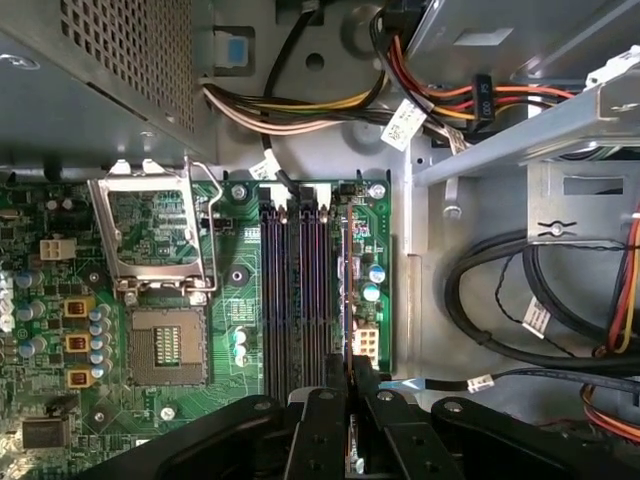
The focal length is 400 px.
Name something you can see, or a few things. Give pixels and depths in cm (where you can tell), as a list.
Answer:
- board (60, 250): 19.2 cm
- ram (347, 290)

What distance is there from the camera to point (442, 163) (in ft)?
0.541

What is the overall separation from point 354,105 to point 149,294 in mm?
144

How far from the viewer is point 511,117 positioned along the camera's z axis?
0.685ft

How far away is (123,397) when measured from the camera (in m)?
0.208

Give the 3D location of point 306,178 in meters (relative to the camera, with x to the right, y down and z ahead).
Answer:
(-0.008, -0.036, 0.214)

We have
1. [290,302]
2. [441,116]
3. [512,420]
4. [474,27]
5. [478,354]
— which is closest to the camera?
[512,420]

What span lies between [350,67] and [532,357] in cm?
18.2

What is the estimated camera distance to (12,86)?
0.089 metres

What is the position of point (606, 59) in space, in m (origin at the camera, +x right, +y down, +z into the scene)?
(0.124, -0.080, 0.169)

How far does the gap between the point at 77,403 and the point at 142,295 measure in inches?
2.71

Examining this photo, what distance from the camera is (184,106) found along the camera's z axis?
16.1cm

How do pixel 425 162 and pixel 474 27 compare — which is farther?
pixel 425 162

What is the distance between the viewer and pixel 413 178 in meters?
0.206

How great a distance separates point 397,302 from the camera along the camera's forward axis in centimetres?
22.0

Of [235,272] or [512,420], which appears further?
[235,272]

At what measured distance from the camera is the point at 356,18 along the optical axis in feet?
0.693

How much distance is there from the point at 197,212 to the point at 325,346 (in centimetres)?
9.5
